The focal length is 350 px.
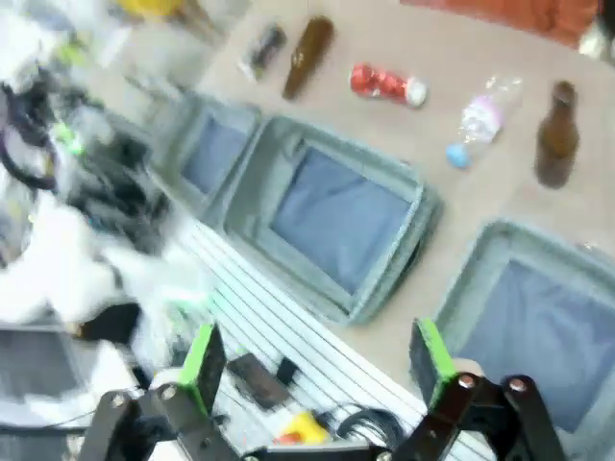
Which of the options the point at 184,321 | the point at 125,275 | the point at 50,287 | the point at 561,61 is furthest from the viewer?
the point at 184,321

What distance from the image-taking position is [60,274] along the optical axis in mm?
640

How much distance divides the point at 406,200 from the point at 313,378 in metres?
0.421

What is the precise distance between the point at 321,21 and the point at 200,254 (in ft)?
2.253

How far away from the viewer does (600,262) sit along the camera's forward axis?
273 millimetres

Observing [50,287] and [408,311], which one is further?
[50,287]

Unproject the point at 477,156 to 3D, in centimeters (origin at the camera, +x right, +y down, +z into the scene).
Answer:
(24.1, -11.5, 44.8)

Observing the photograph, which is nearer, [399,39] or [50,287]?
[399,39]

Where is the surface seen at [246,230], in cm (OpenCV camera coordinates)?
(-10.9, -1.0, 61.4)

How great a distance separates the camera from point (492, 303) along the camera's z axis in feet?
1.294

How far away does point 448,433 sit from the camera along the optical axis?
2.78 inches

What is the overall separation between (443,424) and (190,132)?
2.847ft

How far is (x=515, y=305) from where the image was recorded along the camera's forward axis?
0.377 metres

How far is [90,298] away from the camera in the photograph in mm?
655

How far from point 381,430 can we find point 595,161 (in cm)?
55.5

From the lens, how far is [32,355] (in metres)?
2.646

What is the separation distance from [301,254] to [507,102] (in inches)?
16.15

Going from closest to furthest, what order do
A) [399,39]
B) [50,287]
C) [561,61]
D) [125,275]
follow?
[561,61] < [399,39] < [50,287] < [125,275]

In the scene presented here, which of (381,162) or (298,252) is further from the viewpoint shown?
(298,252)

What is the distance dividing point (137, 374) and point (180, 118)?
2.682 feet

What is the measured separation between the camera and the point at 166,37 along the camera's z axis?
188.3 centimetres

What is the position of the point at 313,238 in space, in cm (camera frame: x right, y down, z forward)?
(1.0, 0.3, 57.0)

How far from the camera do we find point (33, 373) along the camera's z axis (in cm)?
249.3
